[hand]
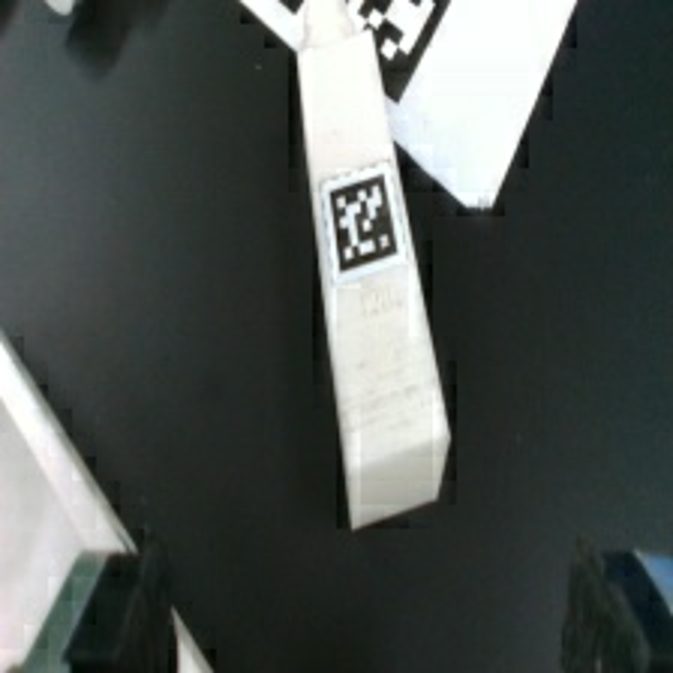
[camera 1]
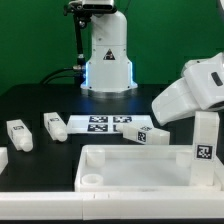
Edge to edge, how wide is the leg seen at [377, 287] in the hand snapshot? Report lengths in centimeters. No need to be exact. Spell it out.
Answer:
three centimetres
